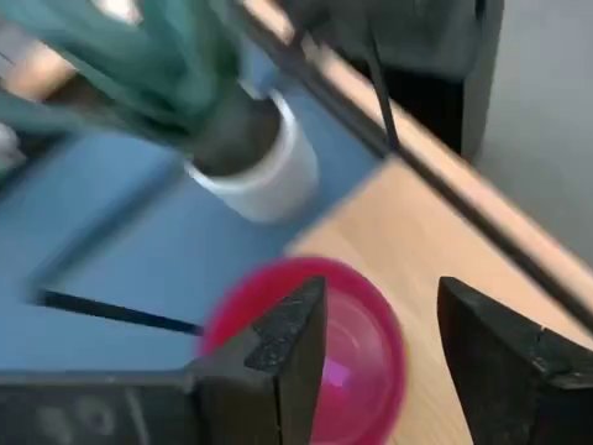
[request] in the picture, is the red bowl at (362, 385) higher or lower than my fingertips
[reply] lower
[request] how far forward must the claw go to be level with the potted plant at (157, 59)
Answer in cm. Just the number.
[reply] 14.5
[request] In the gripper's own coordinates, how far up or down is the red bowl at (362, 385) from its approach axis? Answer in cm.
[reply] down by 11.0
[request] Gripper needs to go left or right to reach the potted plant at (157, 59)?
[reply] left
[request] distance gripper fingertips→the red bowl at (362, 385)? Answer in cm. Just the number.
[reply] 14.0
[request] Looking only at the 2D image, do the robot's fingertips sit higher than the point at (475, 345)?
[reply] yes
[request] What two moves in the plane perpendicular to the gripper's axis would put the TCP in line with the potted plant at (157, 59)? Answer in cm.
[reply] left by 11.5, up by 6.4
